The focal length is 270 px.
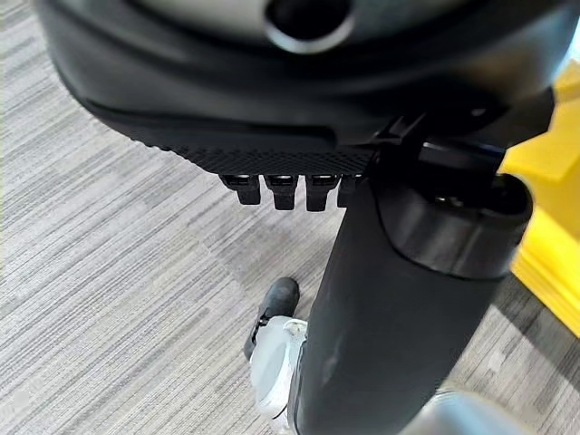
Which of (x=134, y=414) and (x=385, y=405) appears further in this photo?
(x=134, y=414)

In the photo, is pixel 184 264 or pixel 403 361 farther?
pixel 184 264

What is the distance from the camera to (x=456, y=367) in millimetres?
581

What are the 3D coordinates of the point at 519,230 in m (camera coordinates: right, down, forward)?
(0.038, 0.001, 0.048)

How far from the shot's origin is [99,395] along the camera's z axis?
518mm

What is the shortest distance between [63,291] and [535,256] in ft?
2.81

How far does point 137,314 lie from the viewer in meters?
0.55

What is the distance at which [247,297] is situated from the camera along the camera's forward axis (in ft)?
1.89

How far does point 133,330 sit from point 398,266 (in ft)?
2.09

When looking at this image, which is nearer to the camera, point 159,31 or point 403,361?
point 159,31

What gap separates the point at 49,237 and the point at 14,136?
25.8 centimetres

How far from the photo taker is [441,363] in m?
0.06

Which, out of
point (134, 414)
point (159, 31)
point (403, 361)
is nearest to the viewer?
point (159, 31)

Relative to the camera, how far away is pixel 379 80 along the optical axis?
4.5 cm

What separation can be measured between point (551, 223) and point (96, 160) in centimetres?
87.1

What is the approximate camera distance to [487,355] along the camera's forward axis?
23.19 inches

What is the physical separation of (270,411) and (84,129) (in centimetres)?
70.4

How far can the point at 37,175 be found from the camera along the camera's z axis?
1.939ft

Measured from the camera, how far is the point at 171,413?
1.708ft

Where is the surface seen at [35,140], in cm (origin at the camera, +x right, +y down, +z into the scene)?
(-59.1, -19.3, 60.6)

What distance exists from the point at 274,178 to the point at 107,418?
0.65 m

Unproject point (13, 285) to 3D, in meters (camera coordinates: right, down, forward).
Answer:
(-0.585, 0.118, 0.550)

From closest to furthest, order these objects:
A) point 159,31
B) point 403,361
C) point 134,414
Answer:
point 159,31 → point 403,361 → point 134,414
